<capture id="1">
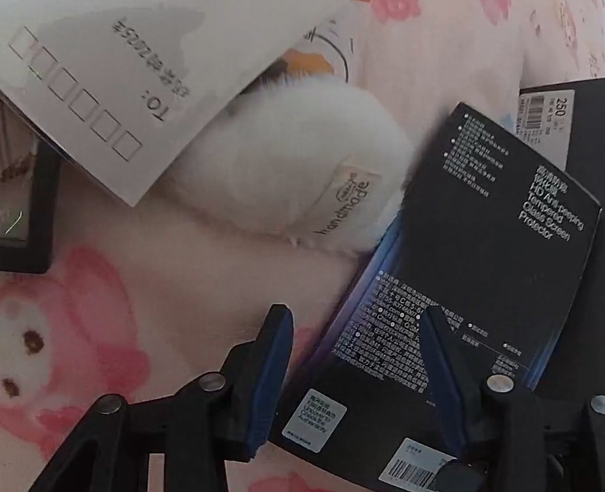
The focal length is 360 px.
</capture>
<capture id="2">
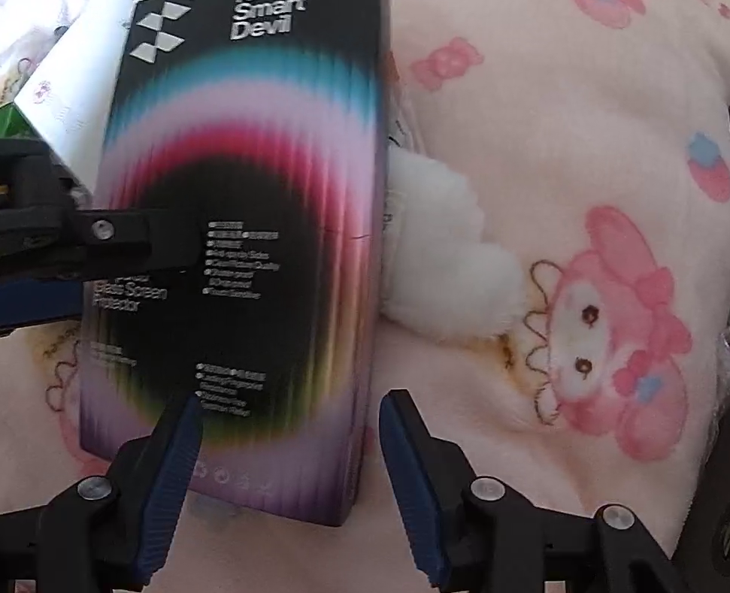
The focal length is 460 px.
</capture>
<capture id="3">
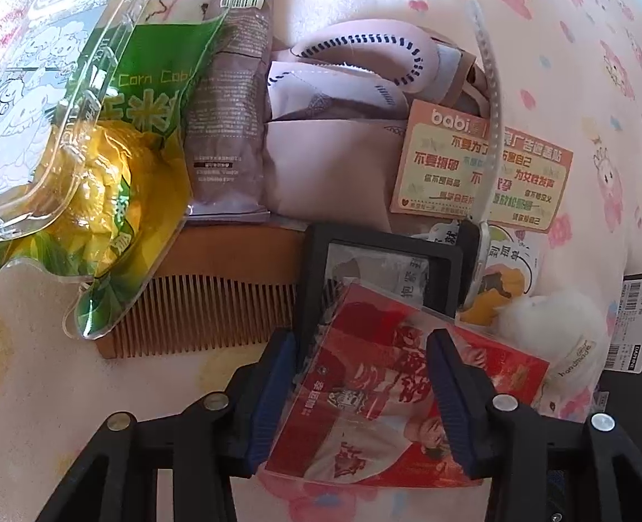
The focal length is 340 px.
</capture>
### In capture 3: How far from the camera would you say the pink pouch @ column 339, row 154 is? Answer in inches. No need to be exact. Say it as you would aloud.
five inches

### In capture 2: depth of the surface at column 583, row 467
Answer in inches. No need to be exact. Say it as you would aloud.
five inches

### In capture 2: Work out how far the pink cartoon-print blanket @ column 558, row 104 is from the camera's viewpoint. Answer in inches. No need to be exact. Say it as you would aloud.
six inches

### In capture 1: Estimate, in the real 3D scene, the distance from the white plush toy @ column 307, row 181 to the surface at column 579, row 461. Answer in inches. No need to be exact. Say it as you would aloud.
four inches

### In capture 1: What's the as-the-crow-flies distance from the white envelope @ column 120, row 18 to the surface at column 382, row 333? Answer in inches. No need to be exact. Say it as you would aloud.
five inches

